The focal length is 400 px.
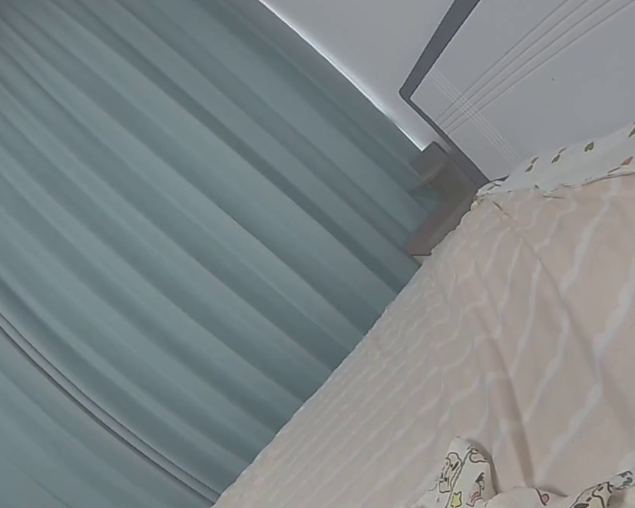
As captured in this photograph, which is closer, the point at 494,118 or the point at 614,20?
the point at 614,20

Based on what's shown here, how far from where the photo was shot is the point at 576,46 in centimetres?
56.3

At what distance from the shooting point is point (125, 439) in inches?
63.20

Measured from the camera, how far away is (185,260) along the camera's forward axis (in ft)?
5.330

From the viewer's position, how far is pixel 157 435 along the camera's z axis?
1.630m

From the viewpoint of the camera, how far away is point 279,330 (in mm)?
1644

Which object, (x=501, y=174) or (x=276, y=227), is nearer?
(x=501, y=174)

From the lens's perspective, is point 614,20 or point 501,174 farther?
point 501,174

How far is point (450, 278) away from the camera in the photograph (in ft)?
2.580

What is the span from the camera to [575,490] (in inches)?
10.45

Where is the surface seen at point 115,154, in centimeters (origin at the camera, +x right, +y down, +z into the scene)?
(-84.2, -42.5, 160.6)

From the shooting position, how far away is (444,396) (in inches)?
22.73

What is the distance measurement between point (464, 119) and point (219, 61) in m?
1.070

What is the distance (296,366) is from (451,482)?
1.288m

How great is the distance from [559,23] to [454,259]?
0.484m

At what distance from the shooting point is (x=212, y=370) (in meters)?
1.636

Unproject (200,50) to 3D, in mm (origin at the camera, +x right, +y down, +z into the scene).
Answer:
(-513, -860, 1625)

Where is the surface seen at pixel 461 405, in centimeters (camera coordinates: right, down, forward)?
(20.3, 21.6, 51.6)

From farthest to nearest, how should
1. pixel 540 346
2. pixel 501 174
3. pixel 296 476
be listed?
pixel 501 174, pixel 296 476, pixel 540 346

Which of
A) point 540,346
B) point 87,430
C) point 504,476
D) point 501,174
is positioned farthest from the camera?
point 87,430

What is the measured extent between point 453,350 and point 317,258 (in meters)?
1.050

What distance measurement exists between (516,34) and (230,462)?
184.6 centimetres

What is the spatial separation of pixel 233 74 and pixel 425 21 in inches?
38.24
